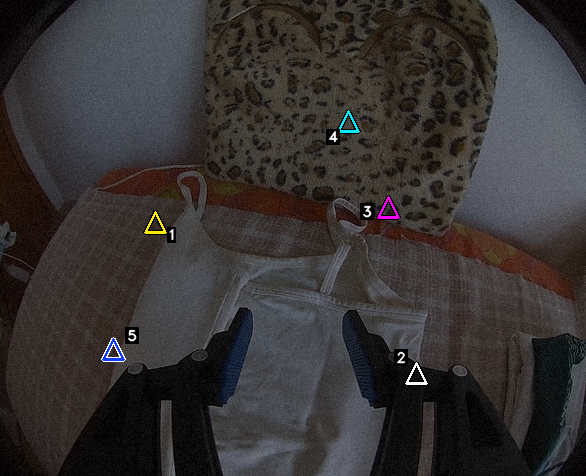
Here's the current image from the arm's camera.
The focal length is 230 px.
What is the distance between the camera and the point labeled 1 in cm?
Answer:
26.2 cm
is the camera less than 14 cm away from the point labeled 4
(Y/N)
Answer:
N
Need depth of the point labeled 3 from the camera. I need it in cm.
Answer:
24.7 cm
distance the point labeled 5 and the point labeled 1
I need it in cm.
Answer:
17.5 cm
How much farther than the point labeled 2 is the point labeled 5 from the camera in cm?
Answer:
9.4 cm
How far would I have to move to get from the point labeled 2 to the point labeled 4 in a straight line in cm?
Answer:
24.3 cm
